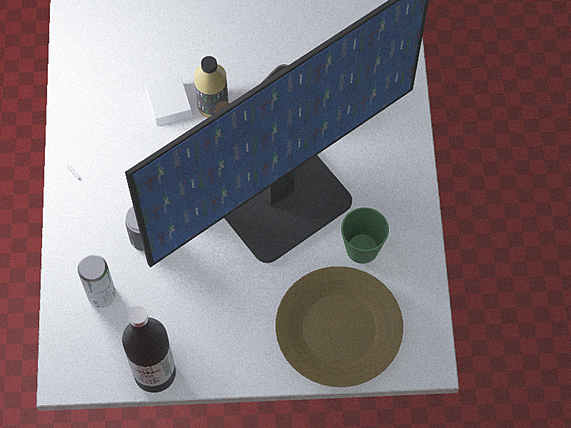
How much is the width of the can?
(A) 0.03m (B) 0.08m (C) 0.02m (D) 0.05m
D
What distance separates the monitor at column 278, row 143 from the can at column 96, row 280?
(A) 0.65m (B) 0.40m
B
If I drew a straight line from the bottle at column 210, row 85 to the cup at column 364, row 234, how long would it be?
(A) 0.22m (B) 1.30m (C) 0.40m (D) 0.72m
C
